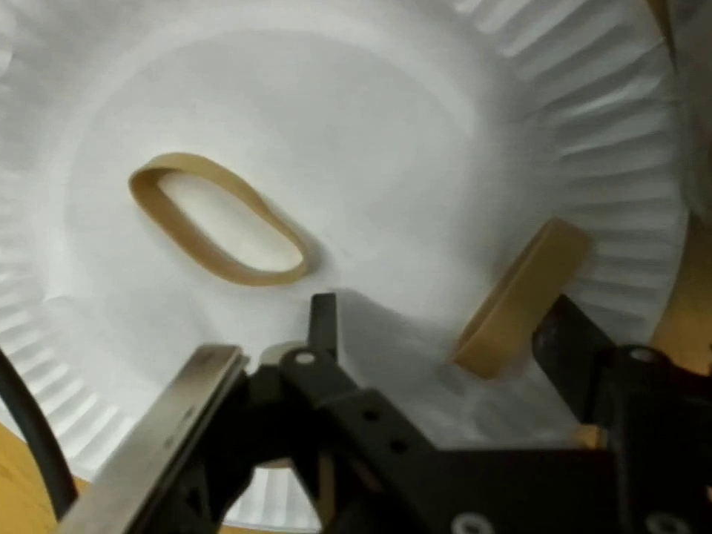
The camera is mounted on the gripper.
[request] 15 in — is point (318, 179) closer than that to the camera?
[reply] yes
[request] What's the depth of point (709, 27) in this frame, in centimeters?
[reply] 10.2 cm
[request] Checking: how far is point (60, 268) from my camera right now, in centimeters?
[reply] 17.4 cm
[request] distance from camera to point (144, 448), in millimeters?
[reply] 89 mm
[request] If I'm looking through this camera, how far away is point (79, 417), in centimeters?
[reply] 19.2 cm
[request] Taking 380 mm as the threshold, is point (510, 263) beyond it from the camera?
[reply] no
